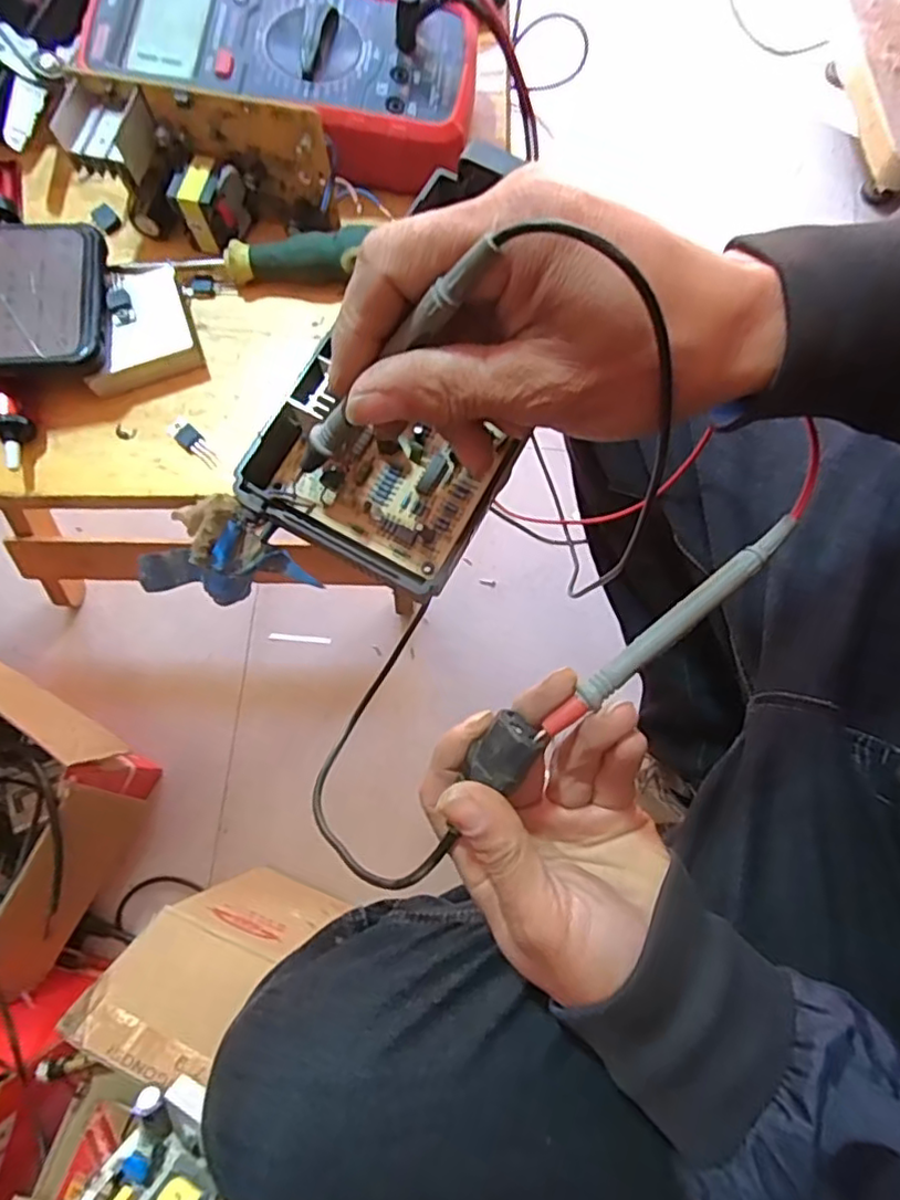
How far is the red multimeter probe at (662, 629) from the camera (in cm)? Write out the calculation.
Opposite edges: (540, 736), (796, 519)
Physical size ≈ 13.2 cm
Size in the image = √((796 - 540)² + (736 - 519)²) = 336 px
Focal length ≈ 670 px
Distance = focal length × physical size / size in the image = 670 × 13.2 / 336 = 26.3 cm
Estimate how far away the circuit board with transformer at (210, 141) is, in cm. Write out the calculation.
Opposite edges: (52, 136), (332, 181)
Physical size ≈ 13.2 cm
Size in the image = √((332 - 52)² + (181 - 136)²) = 284 px
Distance = focal length × physical size / size in the image = 670 × 13.2 / 284 = 31.1 cm
